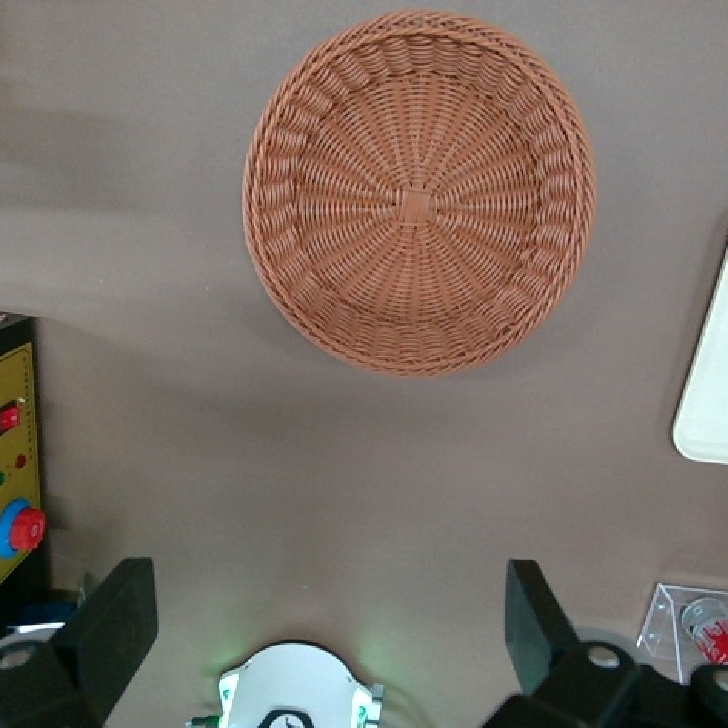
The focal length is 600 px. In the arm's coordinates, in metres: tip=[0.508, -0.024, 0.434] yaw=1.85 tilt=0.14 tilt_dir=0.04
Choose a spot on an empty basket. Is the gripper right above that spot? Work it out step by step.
Empty basket: at (416, 191)
Spot straight below the gripper: (378, 300)
Gap right in the picture ~ 0.034 m
Gap up in the picture ~ 0.098 m
Picture right, in the arm's axes = (cos(yaw), sin(yaw)) = (cos(1.85), sin(1.85)) = (-0.276, 0.961)
Picture up, in the arm's axes = (-sin(yaw), cos(yaw)) = (-0.961, -0.276)
Move = gap right * picture right + gap up * picture up = 0.034 * (-0.276, 0.961) + 0.098 * (-0.961, -0.276) = (-0.104, 0.006) m
Goal = tip + move = (0.508, -0.024) + (-0.104, 0.006) = (0.404, -0.018) m
Length of the move = sqrt((-0.104)**2 + 0.006**2) = 0.104 m
Lined up (within 0.02 m)? 0.104 >= 0.02, so no
